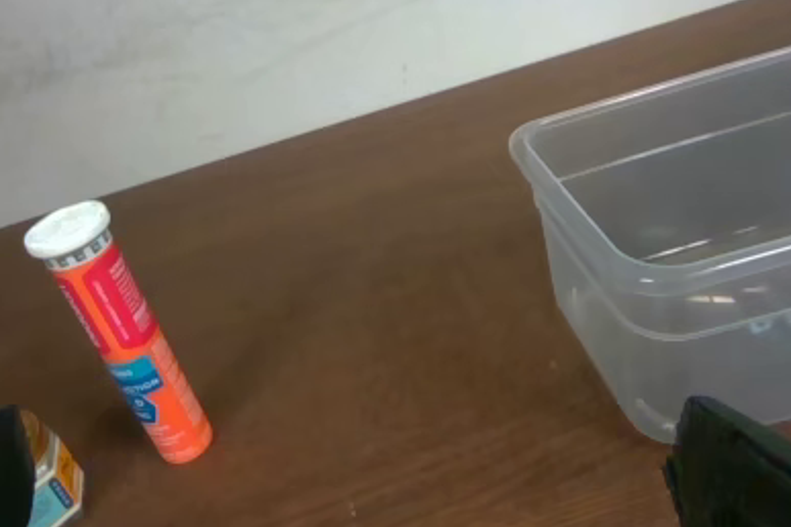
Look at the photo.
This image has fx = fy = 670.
Lining my fingers up with the tube takes a sideways move of 3.9 in left.
By my estimate, the tube is 11.0 in from the camera.
